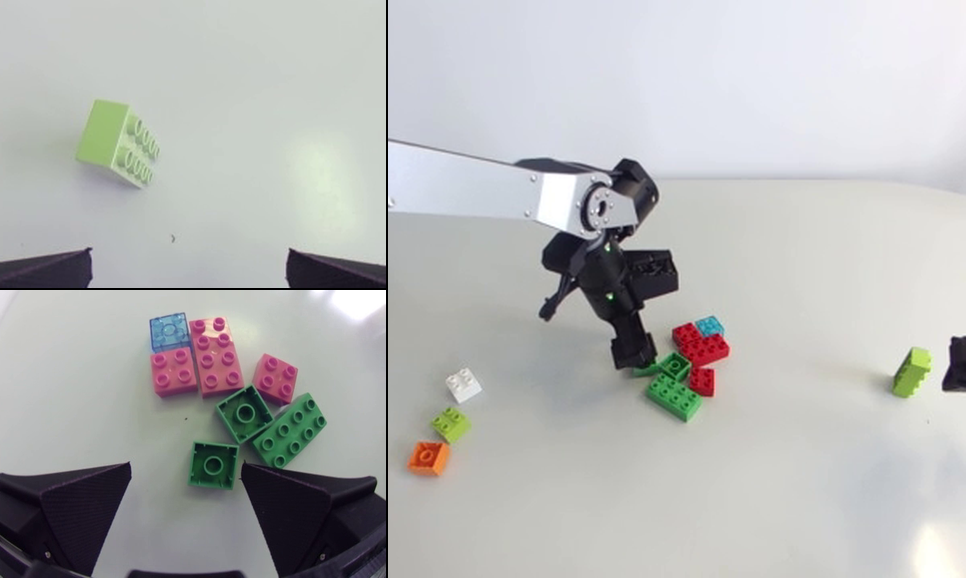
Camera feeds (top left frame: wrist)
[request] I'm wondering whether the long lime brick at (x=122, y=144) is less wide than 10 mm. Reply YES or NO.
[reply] NO.
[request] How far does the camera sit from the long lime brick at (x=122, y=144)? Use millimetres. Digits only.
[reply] 145
